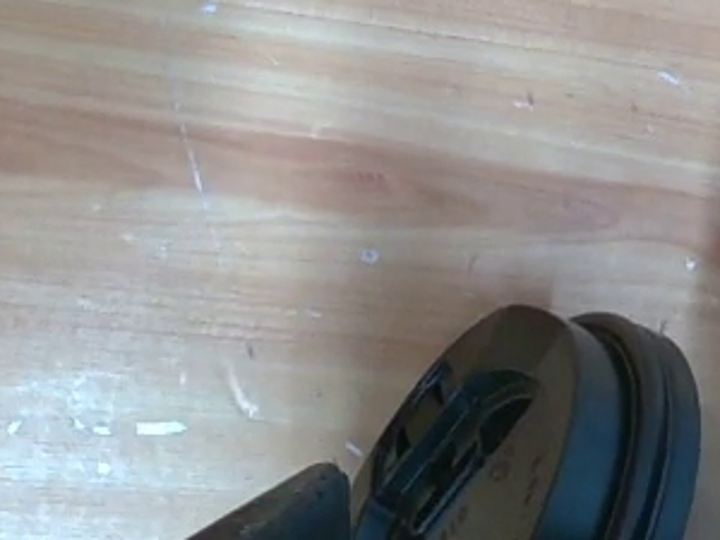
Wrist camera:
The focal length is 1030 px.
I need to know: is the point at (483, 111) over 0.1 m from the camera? yep
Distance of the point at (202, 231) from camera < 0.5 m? yep
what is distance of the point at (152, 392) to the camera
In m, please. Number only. 0.219
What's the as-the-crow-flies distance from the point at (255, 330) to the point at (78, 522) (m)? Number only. 0.051
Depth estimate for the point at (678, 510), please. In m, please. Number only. 0.136
